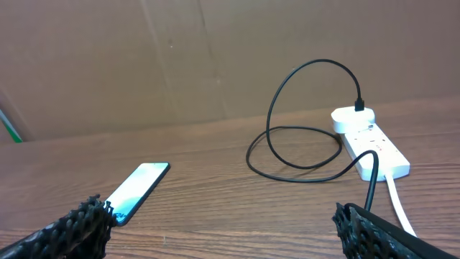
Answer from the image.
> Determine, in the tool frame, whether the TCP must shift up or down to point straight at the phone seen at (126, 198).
Down
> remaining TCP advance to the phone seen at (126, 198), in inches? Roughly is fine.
Approx. 10 in
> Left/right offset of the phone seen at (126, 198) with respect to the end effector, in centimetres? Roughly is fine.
Left: 18 cm
